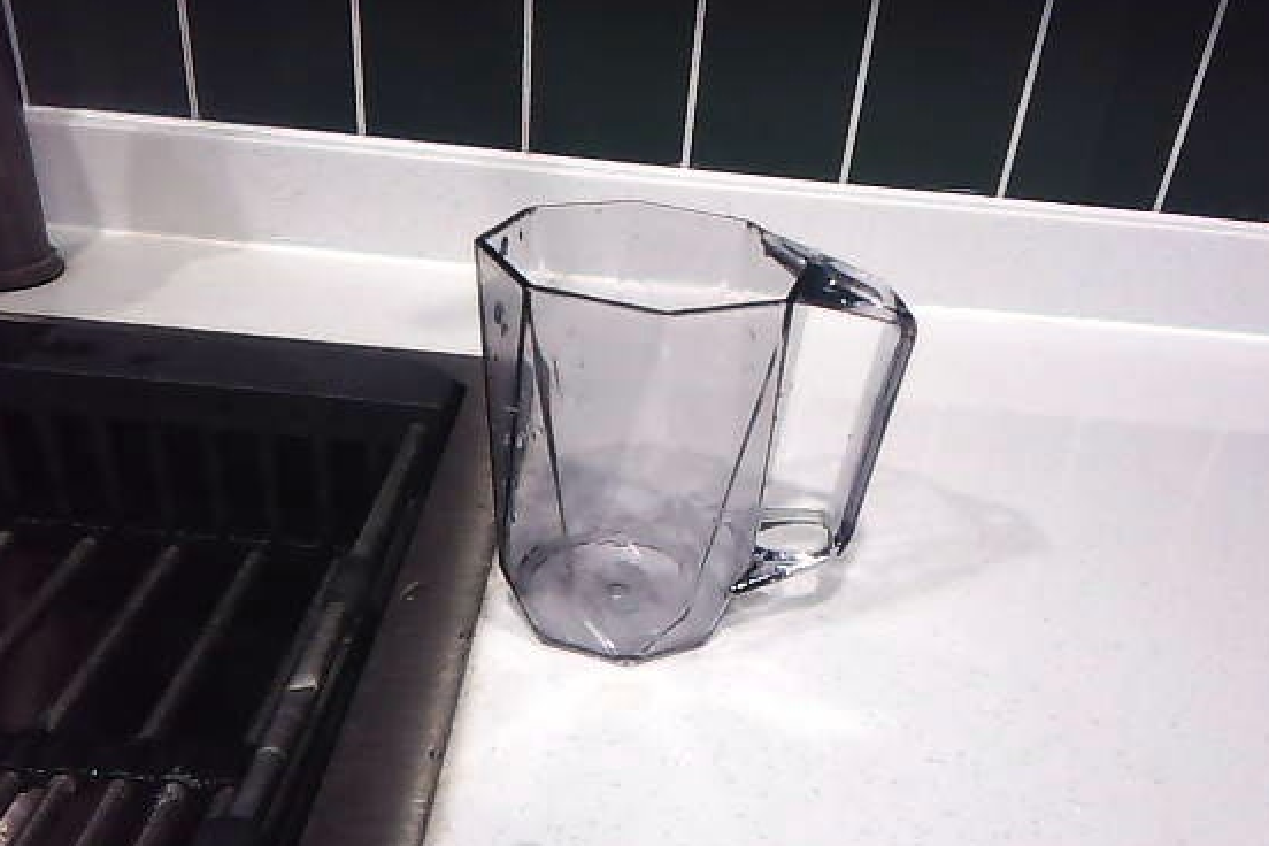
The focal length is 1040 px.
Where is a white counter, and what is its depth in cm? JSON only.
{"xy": [1054, 697], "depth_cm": 27.9}
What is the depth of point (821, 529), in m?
0.344
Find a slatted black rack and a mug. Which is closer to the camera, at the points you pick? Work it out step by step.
Slatted black rack: at (111, 654), depth: about 35.8 cm
Mug: at (654, 433), depth: about 23.4 cm
Depths: 23.4 < 35.8
Closer: mug
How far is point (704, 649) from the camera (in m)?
0.284
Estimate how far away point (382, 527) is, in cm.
32.7
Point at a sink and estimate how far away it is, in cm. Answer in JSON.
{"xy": [375, 697], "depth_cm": 24.7}
